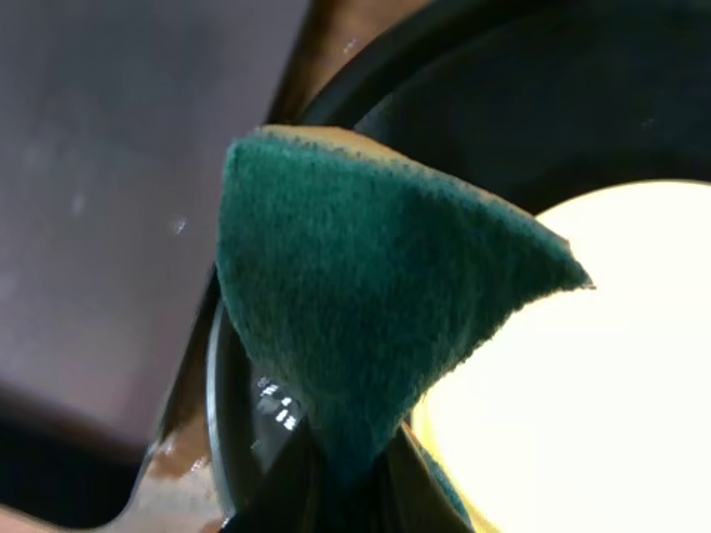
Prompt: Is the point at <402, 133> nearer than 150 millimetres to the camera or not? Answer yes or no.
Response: No.

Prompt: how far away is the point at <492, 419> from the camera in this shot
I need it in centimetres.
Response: 21.3 centimetres.

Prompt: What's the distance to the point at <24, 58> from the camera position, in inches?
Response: 7.9 inches.

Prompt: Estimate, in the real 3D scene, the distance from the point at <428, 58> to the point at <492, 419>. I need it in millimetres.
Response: 155 millimetres.

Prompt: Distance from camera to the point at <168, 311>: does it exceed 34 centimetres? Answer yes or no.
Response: No.

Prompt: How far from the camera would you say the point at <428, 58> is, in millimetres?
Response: 191 millimetres.

